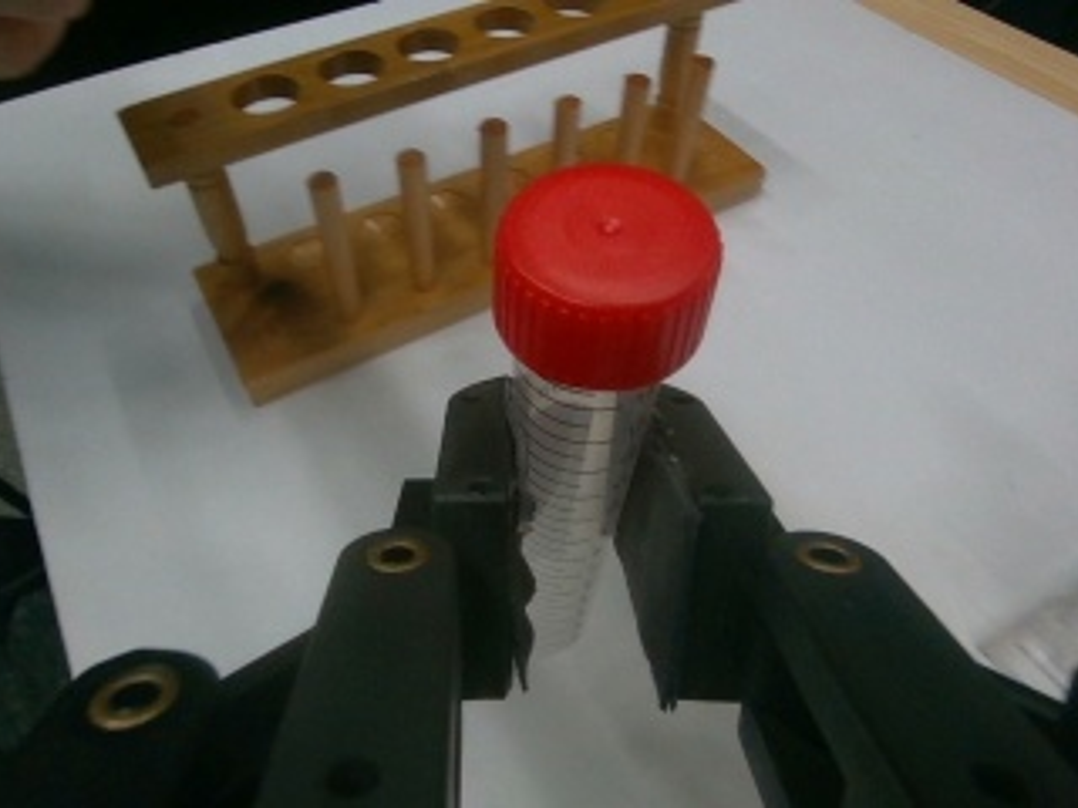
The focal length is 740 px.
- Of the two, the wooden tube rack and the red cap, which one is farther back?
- the wooden tube rack
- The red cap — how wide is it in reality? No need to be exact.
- 2 cm
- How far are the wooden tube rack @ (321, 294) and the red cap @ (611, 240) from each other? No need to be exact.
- 23 cm
